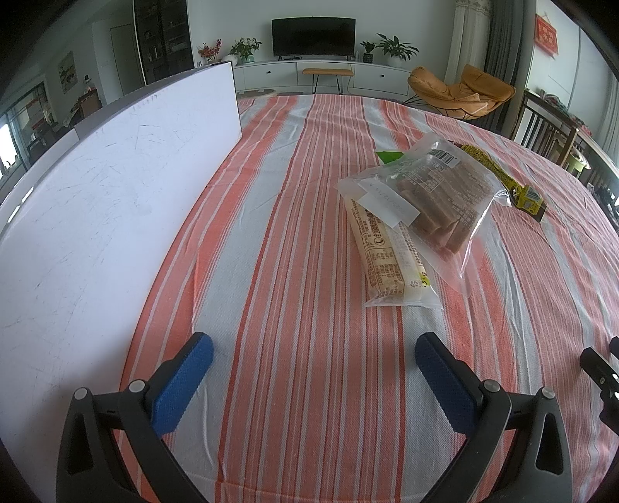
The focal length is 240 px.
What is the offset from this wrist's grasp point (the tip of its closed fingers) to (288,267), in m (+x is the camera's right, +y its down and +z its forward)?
(-0.013, -0.034, 0.008)

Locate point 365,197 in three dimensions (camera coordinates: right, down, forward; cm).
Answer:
(3.6, -4.5, 15.3)

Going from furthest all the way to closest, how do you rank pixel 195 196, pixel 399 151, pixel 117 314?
pixel 399 151, pixel 195 196, pixel 117 314

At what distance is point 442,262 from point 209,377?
0.148 meters

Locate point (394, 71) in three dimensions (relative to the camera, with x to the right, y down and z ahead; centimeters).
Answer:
(84.0, -195.9, 170.1)

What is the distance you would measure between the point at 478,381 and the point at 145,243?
18.5 centimetres

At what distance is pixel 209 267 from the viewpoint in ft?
0.460

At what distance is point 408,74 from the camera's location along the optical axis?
5.559ft

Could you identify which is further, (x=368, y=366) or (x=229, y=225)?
(x=229, y=225)

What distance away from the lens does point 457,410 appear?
6.3 centimetres

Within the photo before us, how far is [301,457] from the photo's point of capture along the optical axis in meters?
0.081

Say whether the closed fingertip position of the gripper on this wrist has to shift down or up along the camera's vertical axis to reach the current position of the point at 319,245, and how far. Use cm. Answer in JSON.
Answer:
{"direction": "up", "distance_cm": 4.7}

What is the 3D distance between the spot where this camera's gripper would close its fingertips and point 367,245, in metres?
0.057

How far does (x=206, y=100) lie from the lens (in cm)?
15.3

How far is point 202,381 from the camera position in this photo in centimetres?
10.1

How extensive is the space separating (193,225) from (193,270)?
0.139 feet

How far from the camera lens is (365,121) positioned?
262mm

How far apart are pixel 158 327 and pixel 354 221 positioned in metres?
0.139

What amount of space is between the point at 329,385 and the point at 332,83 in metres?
2.628

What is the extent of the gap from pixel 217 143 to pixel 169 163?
7.2 cm

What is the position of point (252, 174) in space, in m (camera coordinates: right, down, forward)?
(-0.052, -0.079, 0.192)

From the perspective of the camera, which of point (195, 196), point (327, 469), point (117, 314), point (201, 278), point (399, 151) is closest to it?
point (327, 469)

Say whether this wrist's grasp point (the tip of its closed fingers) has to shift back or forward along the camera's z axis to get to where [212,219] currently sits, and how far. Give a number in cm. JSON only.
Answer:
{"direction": "forward", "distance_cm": 3.4}

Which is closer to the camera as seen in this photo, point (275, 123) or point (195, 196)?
point (195, 196)

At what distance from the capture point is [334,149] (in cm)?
21.1

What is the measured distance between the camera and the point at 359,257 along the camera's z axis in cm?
14.2

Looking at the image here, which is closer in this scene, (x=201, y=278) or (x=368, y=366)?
(x=368, y=366)
